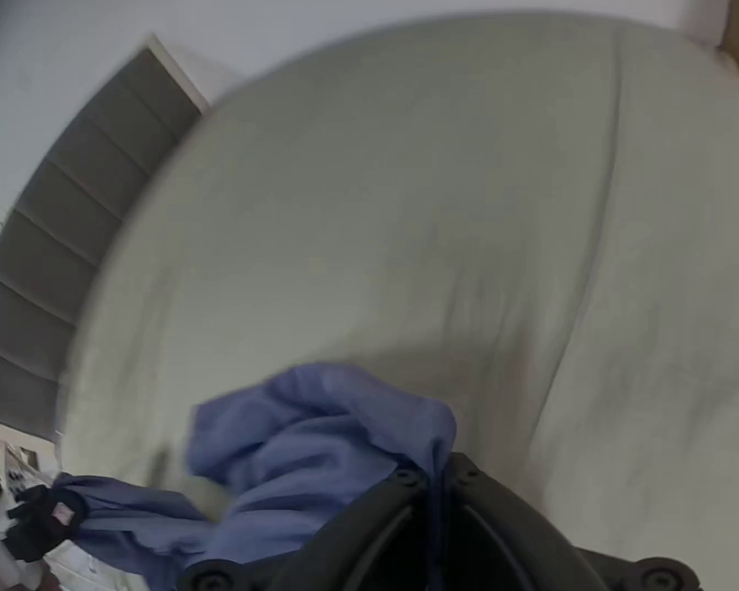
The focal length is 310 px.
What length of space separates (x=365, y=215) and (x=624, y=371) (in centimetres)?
23.8

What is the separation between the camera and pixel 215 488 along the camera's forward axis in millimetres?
209

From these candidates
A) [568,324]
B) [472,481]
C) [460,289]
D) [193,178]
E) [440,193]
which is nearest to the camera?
[472,481]

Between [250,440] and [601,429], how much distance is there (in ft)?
0.738

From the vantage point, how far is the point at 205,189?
20.02 inches

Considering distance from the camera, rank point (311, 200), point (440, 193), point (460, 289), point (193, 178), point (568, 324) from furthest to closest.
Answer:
point (193, 178)
point (311, 200)
point (440, 193)
point (460, 289)
point (568, 324)

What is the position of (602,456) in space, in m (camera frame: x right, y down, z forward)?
(0.125, 0.087, 0.122)

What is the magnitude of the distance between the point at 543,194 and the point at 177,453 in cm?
41.6

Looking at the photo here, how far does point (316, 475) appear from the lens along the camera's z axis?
154 millimetres

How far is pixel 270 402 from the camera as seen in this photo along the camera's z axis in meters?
0.196

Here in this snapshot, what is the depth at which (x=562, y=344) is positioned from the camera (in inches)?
6.33

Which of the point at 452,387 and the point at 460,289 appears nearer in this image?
the point at 452,387

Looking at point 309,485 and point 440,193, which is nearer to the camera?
point 309,485

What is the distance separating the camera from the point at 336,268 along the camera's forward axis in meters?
0.265

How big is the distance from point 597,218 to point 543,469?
0.180 meters

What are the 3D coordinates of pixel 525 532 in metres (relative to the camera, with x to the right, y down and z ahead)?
(0.034, 0.054, 0.051)

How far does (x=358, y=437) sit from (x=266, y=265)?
211 mm

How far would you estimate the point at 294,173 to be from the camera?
374mm

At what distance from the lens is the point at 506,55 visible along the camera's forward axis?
353 millimetres

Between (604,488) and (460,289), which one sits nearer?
(604,488)

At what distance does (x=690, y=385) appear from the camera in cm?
11.1

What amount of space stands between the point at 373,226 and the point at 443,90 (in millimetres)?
233

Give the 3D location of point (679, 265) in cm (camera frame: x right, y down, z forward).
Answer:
(21.0, -2.9, 14.2)
